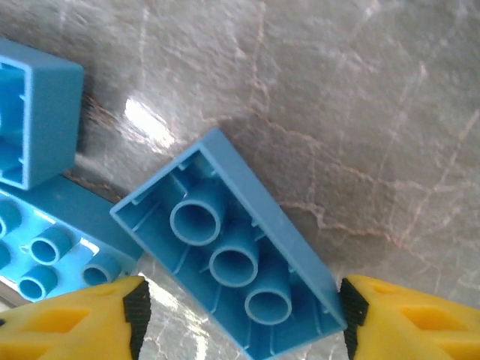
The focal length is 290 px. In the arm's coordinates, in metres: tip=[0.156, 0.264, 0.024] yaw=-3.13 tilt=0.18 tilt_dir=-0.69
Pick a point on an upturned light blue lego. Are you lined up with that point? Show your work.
Upturned light blue lego: pixel (240, 262)
Where the gripper would land: (244, 287)
Gap right in the picture: about -0.001 m
Gap up in the picture: about 0.015 m
Picture right, in the arm's axes = (cos(yaw), sin(yaw)) = (cos(-3.13), sin(-3.13)) = (-1.000, -0.012)
Picture up, in the arm's axes = (-sin(yaw), cos(yaw)) = (0.012, -1.000)
Move = gap right * picture right + gap up * picture up = -0.001 * (-1.000, -0.012) + 0.015 * (0.012, -1.000) = (0.001, -0.015) m
Target = tip + move = (0.156, 0.264) + (0.001, -0.015) = (0.157, 0.249) m
Distance to move = sqrt(0.001^2 + (-0.015)^2) = 0.015 m
Lined up (within 0.02 m)? 0.015 < 0.02, so yes
